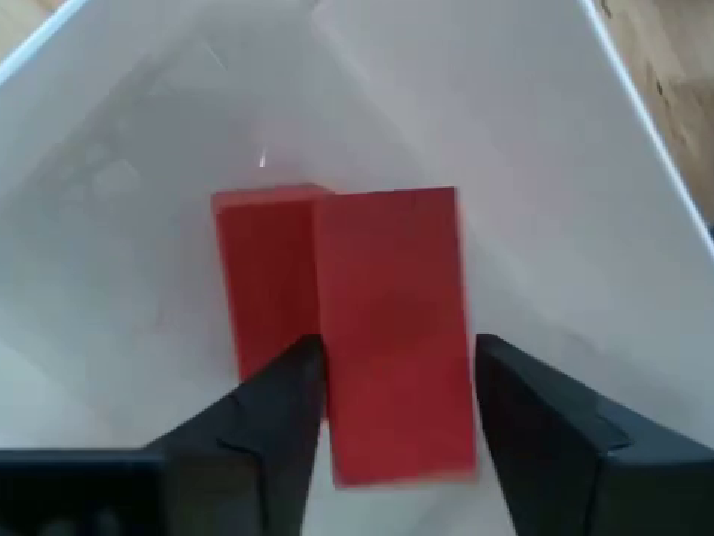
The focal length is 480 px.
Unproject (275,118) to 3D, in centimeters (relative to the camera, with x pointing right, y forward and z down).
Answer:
(-2.3, 13.7, -4.2)

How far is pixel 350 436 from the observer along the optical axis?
94 mm

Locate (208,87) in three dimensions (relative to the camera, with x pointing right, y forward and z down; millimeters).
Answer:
(-40, 130, -49)

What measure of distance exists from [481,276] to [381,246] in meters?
0.090

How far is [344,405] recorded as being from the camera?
0.094 meters

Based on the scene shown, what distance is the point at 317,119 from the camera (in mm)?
141

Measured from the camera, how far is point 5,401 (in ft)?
0.436

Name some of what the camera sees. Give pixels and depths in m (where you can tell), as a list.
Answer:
- white bin [644,194]
- red block [390,322]: 0.093 m

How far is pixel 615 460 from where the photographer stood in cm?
5.7

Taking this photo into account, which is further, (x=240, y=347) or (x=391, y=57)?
(x=391, y=57)

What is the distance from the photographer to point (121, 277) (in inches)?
5.31

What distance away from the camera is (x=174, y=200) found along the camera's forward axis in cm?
13.4

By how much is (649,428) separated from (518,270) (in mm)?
117

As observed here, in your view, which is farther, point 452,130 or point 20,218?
point 452,130

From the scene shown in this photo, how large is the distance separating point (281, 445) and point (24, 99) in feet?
0.360

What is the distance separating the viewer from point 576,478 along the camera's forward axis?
0.064 meters

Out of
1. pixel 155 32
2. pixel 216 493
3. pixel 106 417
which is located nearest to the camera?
pixel 216 493
